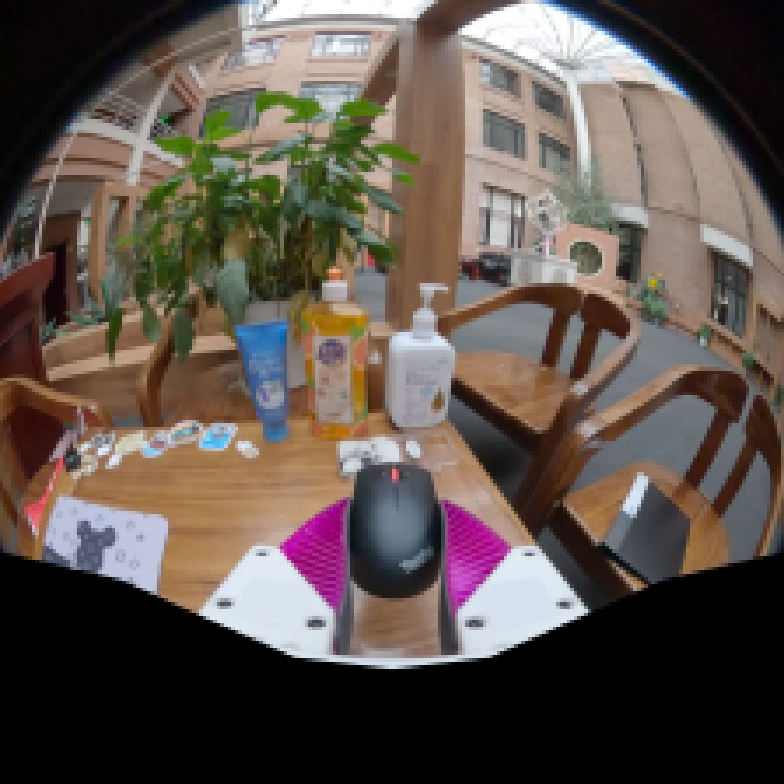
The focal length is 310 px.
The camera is 25.6 cm above the table.
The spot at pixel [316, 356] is 11.8 cm above the table.
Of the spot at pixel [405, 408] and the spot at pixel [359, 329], the spot at pixel [405, 408] is lower.
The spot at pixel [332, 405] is 5.1 cm above the table.
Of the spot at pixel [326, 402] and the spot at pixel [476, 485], the spot at pixel [476, 485] is lower.
